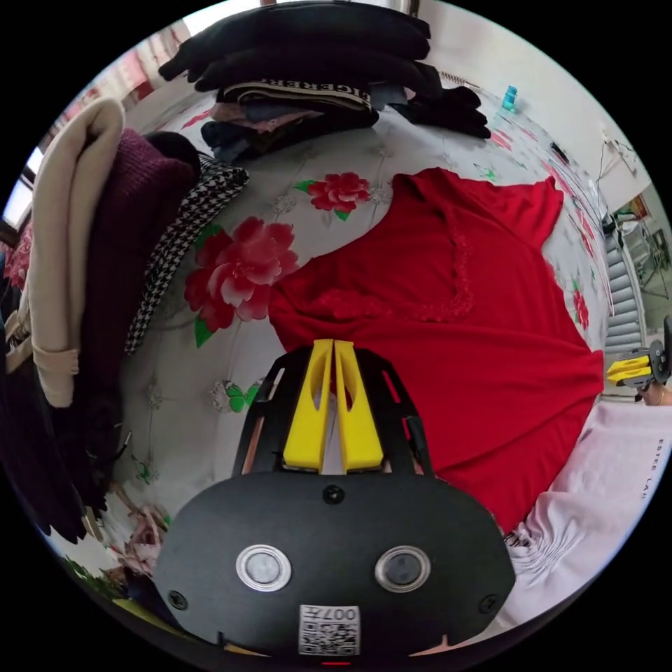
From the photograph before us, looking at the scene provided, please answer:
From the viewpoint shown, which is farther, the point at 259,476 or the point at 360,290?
the point at 360,290

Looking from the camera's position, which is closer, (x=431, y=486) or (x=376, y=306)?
(x=431, y=486)

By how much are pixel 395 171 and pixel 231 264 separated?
0.778 ft

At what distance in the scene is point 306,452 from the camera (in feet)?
0.203

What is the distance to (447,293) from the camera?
0.559ft

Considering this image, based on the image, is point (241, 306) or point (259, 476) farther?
point (241, 306)

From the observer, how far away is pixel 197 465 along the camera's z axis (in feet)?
0.518

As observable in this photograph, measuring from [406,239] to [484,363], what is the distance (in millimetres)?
145

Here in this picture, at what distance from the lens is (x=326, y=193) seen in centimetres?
19.2

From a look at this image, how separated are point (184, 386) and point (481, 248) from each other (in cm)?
36.1

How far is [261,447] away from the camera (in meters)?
0.062

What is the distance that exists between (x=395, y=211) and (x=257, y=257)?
0.156m

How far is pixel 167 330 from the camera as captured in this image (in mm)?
176

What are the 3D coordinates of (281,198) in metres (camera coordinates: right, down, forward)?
(-0.067, -0.170, 0.191)

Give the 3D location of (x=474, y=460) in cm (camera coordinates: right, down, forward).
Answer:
(14.0, 12.1, 15.0)

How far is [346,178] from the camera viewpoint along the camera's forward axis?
0.638 ft

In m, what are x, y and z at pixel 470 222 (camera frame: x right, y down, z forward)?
(0.157, -0.142, 0.176)

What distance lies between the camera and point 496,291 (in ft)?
0.552

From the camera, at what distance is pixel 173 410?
0.543ft

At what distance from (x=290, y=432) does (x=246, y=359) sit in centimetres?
12.4

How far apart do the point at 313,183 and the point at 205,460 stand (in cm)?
33.9
